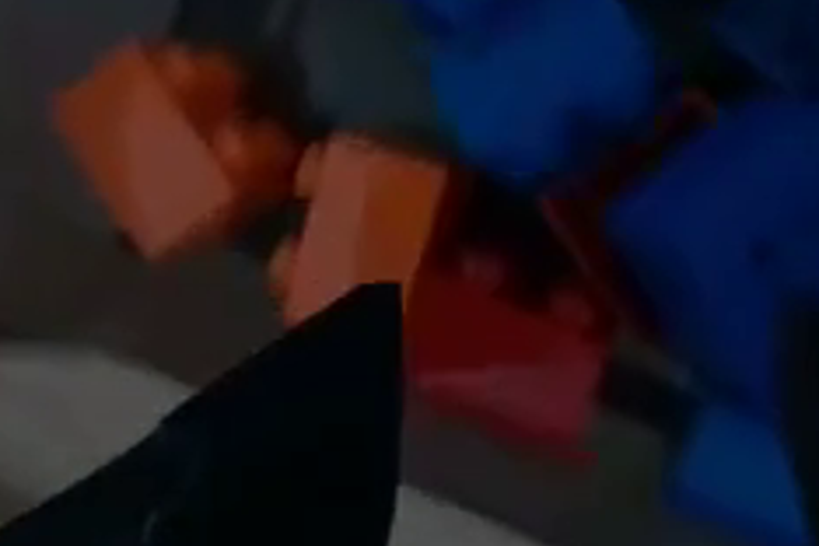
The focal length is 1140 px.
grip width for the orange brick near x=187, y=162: 2.9cm
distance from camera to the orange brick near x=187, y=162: 18.3cm
